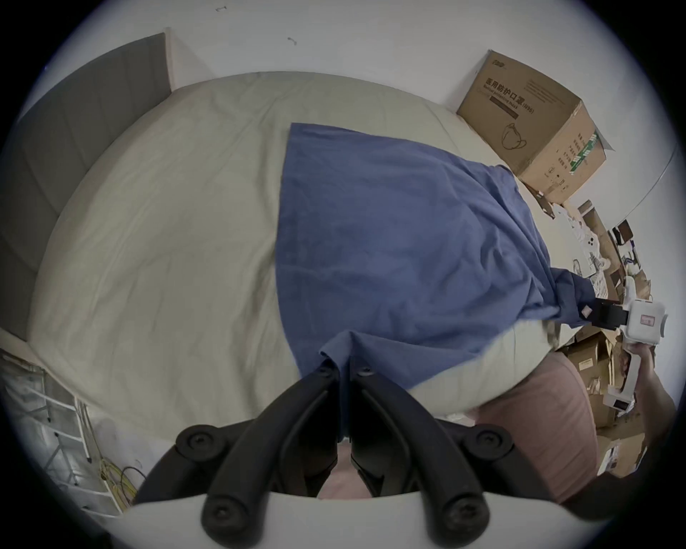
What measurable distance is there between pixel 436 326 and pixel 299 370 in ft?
0.486

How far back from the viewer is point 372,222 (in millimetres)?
234

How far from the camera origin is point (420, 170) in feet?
0.939

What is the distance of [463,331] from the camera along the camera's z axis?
20.9 cm

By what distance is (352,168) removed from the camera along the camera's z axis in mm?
271

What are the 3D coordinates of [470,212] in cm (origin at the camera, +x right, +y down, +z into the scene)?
(20.2, -9.9, 27.3)

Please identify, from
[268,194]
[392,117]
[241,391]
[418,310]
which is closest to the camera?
[241,391]

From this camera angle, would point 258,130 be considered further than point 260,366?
Yes

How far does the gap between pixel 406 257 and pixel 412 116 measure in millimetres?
566

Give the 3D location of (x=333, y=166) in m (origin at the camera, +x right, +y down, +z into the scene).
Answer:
(-0.014, -0.158, 0.269)

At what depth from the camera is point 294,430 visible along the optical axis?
0.052 meters

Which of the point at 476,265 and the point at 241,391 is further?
the point at 476,265

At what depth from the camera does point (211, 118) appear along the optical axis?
30.1 centimetres

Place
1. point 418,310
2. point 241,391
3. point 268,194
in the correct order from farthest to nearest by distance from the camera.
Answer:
1. point 268,194
2. point 418,310
3. point 241,391

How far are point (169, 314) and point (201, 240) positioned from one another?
0.088 meters

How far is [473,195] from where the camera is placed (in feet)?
0.979

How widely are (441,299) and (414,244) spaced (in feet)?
0.238

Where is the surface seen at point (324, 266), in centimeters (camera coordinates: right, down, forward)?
(-1.8, -0.9, 20.3)

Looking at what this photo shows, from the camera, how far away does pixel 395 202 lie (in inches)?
10.05

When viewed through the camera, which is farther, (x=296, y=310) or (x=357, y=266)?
(x=357, y=266)

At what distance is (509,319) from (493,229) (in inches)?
5.97

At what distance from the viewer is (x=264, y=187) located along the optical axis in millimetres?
234

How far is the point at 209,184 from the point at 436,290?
322mm
